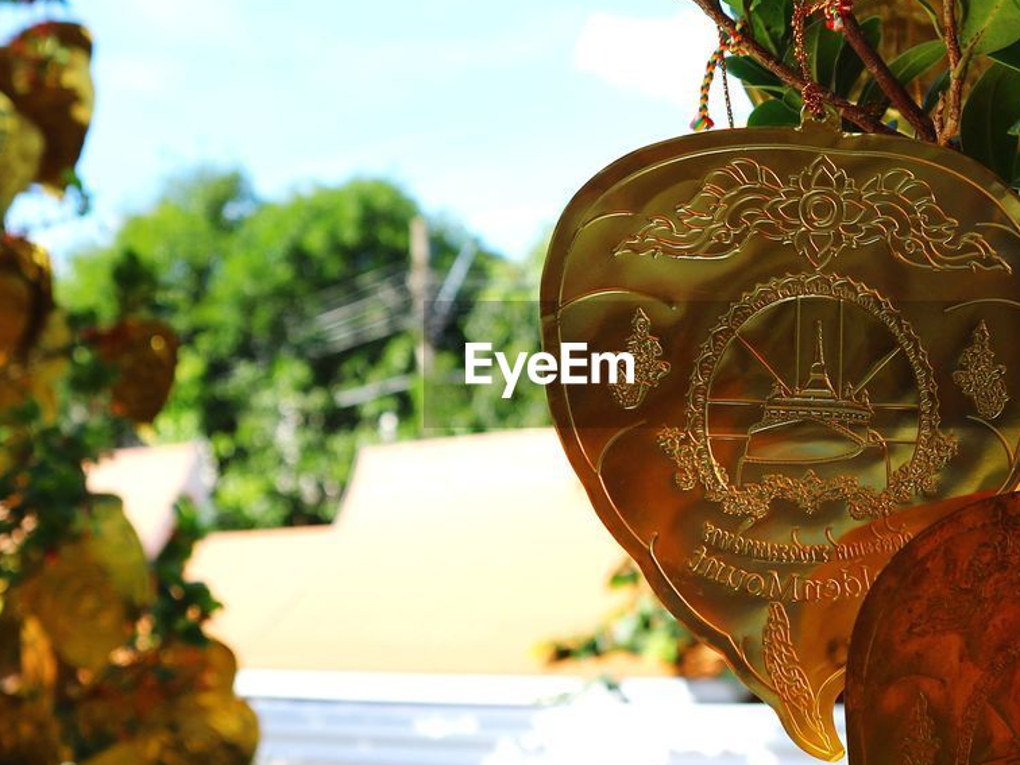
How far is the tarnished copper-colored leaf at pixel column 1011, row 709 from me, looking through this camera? About 36.8 centimetres.
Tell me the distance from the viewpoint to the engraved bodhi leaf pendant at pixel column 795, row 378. About 38.1 centimetres.
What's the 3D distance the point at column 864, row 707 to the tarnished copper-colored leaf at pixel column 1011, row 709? About 3.6 centimetres.
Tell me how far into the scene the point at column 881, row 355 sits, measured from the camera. About 37.9 centimetres.
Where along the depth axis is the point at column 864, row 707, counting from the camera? About 35.9 centimetres.
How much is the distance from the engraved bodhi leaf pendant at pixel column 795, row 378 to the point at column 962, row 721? About 8.6 centimetres.
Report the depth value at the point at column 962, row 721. About 36.3 centimetres.
